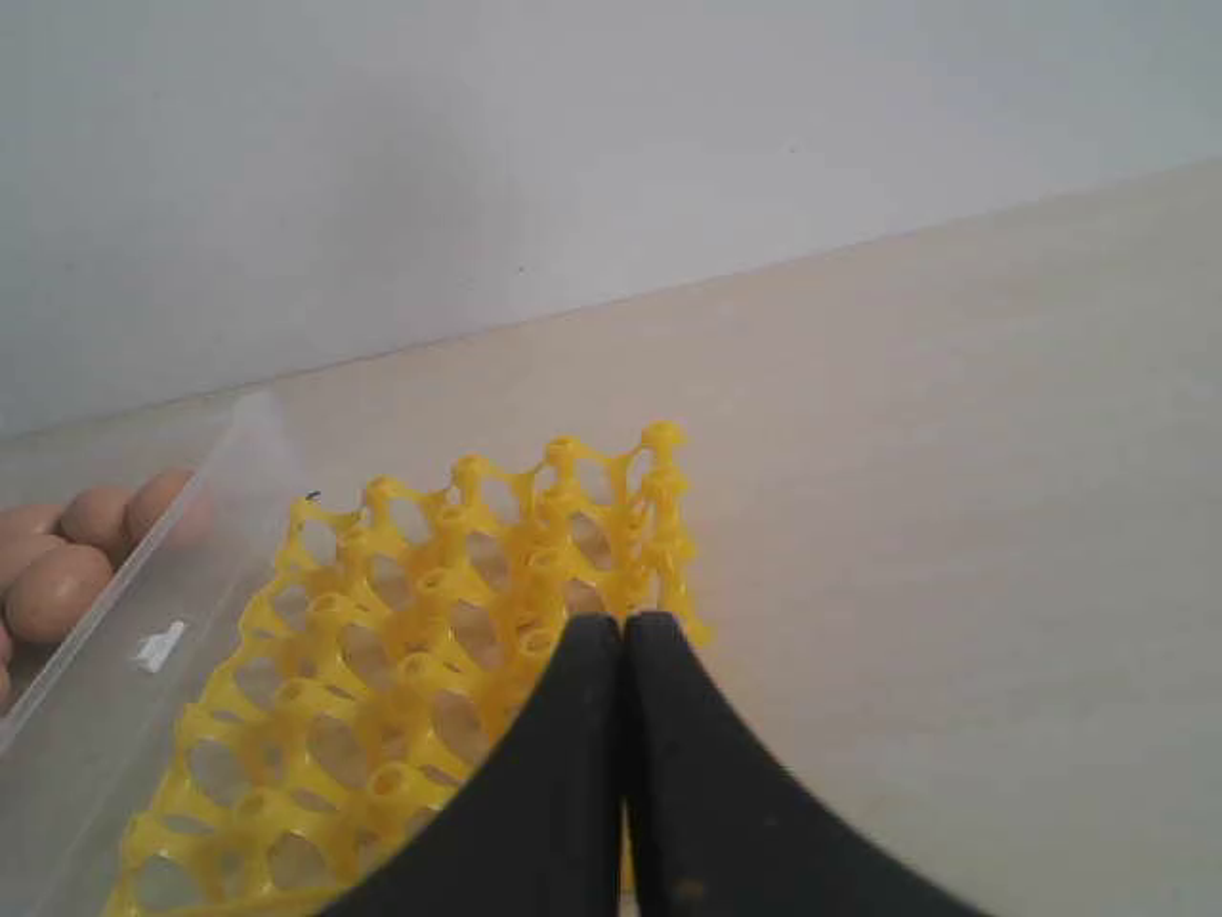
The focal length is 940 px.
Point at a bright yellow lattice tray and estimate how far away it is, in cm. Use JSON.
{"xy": [333, 788], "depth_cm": 35.3}
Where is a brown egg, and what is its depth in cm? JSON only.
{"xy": [90, 520], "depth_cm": 52.4}
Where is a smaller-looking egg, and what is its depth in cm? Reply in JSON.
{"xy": [35, 516], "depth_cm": 54.3}
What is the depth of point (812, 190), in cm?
67.0
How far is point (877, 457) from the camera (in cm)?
46.7
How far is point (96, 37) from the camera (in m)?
0.625
